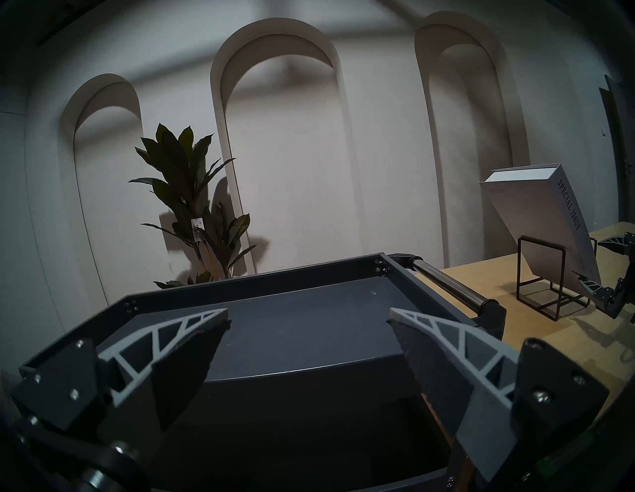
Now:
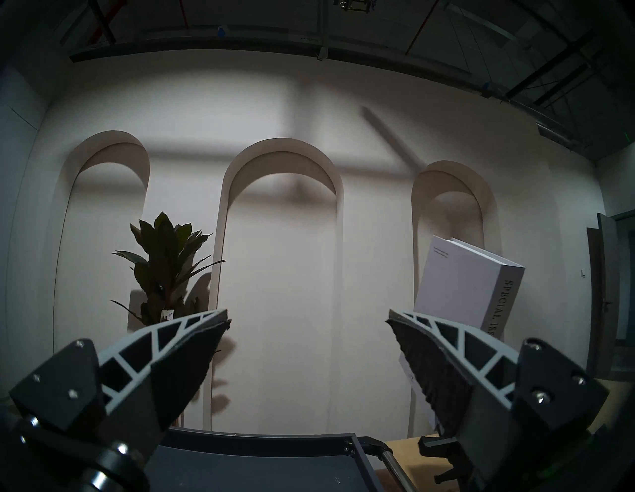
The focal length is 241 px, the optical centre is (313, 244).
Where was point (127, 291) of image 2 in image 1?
[155, 216]
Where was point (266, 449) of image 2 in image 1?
[303, 281]
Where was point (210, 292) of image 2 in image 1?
[231, 195]
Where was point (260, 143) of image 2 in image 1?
[237, 33]
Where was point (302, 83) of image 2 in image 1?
out of view
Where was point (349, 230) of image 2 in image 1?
[355, 100]
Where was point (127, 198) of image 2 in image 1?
[126, 134]
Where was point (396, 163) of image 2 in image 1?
[392, 20]
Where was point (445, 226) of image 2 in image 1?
[457, 81]
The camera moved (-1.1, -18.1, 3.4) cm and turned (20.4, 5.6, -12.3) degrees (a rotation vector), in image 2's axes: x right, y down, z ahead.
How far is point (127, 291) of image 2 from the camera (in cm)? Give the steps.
Match in image 1: (155, 216)
Lens distortion: too large to triangulate
Depth by eye ≈ 148.4 cm
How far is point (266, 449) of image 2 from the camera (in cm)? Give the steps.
Match in image 1: (303, 281)
Lens distortion: too large to triangulate
Depth by eye ≈ 46.4 cm
